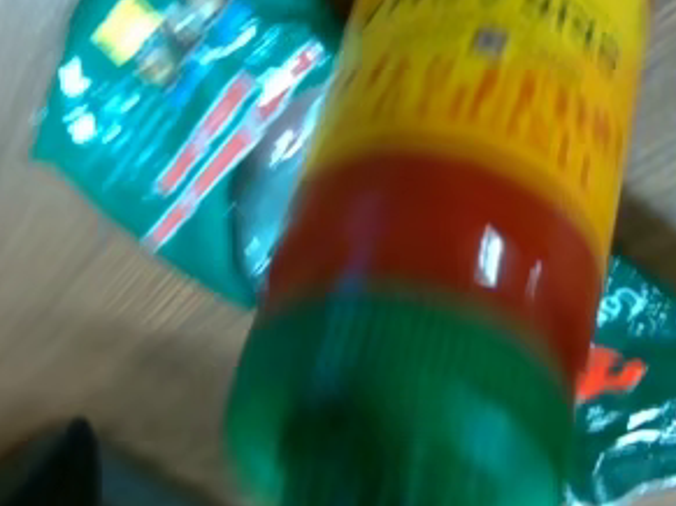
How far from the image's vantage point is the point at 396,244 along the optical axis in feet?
0.288

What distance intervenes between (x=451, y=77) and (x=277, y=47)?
0.376 ft

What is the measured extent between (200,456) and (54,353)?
105 mm

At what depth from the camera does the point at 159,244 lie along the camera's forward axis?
28.8 centimetres

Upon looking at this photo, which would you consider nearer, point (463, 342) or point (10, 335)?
point (463, 342)

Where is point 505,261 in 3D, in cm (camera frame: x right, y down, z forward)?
(2.0, 0.1, 8.8)

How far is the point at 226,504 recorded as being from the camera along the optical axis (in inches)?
19.73

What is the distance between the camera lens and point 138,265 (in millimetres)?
343

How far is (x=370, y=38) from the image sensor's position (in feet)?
0.388

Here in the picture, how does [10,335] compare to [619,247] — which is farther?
[10,335]

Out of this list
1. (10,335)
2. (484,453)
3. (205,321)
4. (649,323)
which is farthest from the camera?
(10,335)

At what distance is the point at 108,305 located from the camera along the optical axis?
1.216ft

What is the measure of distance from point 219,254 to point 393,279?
19.8 cm

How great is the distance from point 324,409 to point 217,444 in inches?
14.88

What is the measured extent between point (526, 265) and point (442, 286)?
11 mm

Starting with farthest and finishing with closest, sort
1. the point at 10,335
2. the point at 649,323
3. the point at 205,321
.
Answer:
1. the point at 10,335
2. the point at 205,321
3. the point at 649,323

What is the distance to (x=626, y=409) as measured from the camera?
0.293 metres

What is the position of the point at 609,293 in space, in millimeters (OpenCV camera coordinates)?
(88, 13, 239)

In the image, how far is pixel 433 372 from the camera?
0.264 feet

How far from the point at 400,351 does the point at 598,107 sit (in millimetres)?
52

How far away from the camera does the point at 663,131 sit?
0.711 feet

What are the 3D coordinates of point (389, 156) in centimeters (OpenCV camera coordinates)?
(0.7, -1.3, 9.7)
